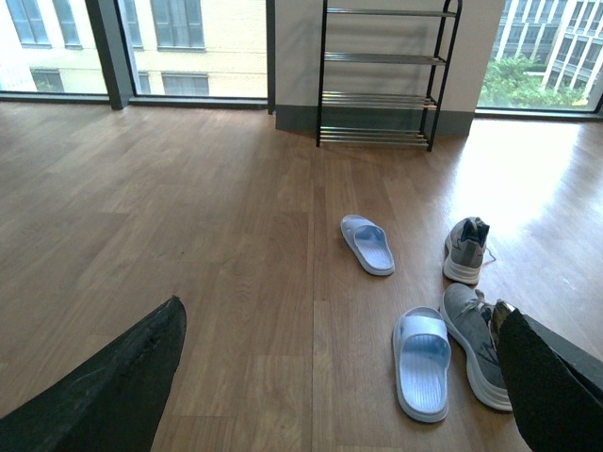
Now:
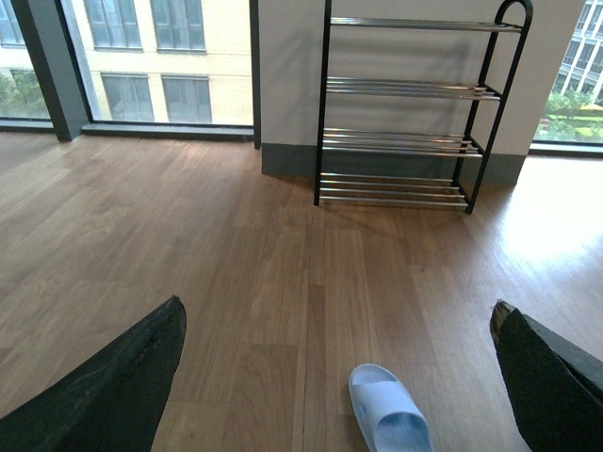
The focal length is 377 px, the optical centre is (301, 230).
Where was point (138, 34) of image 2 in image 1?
[139, 33]
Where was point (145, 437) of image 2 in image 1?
on the gripper
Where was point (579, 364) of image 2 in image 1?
on the gripper
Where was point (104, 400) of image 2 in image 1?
on the gripper
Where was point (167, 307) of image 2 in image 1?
on the gripper
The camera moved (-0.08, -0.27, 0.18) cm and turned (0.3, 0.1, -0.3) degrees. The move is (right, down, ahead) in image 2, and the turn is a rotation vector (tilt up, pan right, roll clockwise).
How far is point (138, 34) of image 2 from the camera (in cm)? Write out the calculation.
Match in image 1: (139, 33)
Lens distortion: small
With the camera's turn undone = (139, 33) rotated by (-0.3, -0.1, 0.3) degrees = (140, 35)
Shift in x = 140 - 138 = 2 px, too small to triangulate
Estimated depth ≈ 166.3 cm
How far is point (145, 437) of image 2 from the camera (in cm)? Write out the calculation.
Match in image 1: it moves with the camera, so can't triangulate
Estimated depth ≈ 8.1 cm
